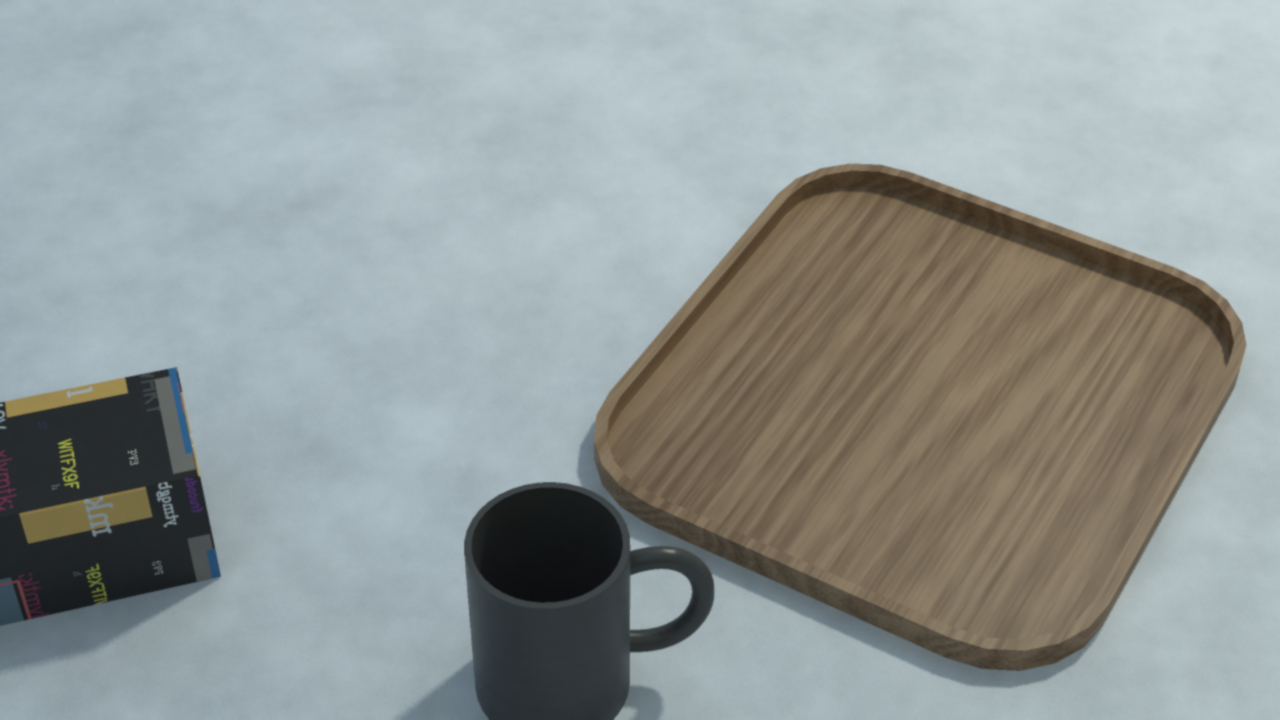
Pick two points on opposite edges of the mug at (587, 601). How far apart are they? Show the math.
Actual span ~ 10.7 cm
Edges: (468, 601), (713, 601)
Apparent span = 713 - 468 = 245 px
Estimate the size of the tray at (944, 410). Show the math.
Actual span ~ 26.3 cm
Edges: (690, 296), (1166, 510)
Apparent span = sqrt((1166 - 690)**2 + (510 - 296)**2) = 522 px
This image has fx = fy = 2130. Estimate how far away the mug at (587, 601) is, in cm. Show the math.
Distance = focal length * actual span / apparent span = 2130 * 10.7 / 245 = 93.0 cm
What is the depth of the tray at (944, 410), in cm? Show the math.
Distance = focal length * actual span / apparent span = 2130 * 26.3 / 522 = 107.3 cm
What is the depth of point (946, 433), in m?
1.043
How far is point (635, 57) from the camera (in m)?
1.266
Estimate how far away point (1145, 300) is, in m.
1.112
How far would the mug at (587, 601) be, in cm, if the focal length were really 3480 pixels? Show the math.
Distance = focal length * actual span / apparent span = 3480 * 10.7 / 245 = 152.0 cm
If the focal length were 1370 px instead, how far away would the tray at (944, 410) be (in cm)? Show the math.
Distance = focal length * actual span / apparent span = 1370 * 26.3 / 522 = 69.0 cm
